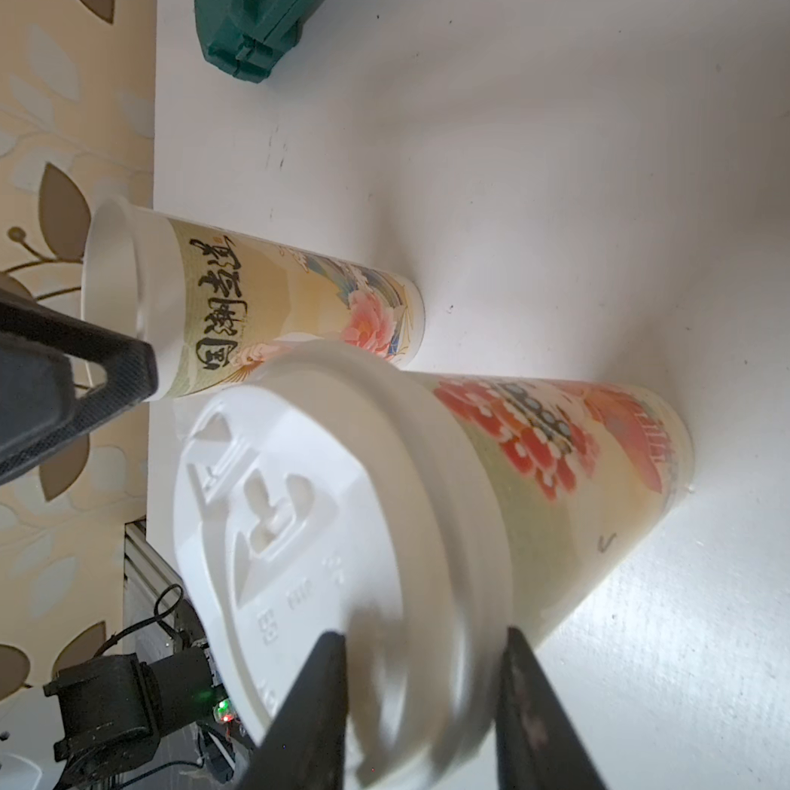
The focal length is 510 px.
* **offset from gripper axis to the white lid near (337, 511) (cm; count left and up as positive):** (1.4, 2.6)
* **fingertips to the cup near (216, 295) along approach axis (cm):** 14.5
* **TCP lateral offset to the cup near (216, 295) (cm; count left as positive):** 8.6
